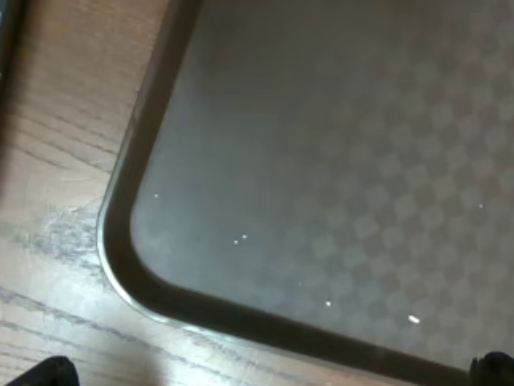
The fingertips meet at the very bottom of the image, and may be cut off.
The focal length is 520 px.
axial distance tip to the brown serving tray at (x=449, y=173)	19.5 centimeters
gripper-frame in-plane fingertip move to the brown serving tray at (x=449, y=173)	right: 9.6 centimeters / down: 4.2 centimeters
